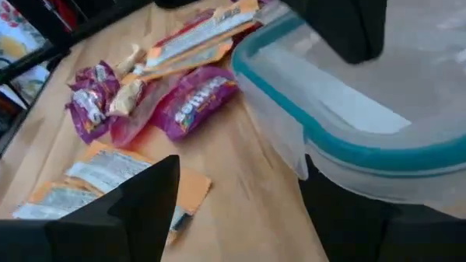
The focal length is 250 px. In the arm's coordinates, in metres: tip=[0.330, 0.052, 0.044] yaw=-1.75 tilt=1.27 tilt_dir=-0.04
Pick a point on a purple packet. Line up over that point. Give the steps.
Purple packet: at (205, 89)
Spot straight below the gripper: (270, 220)
Error right in the picture ≈ -0.032 m
Error up in the picture ≈ 0.122 m
Picture right, in the arm's axes = (cos(yaw), sin(yaw)) = (cos(-1.75), sin(-1.75)) = (-0.178, -0.984)
Picture up, in the arm's axes = (-sin(yaw), cos(yaw)) = (0.984, -0.178)
Move = error right × picture right + error up × picture up = -0.032 × (-0.178, -0.984) + 0.122 × (0.984, -0.178) = (0.126, 0.010) m
New position = tip + move = (0.330, 0.052) + (0.126, 0.010) = (0.456, 0.062) m
Distance to move = √(0.126² + 0.010²) = 0.126 m
Lined up before moving (within 0.02 m)? 0.126 ≥ 0.02, so no
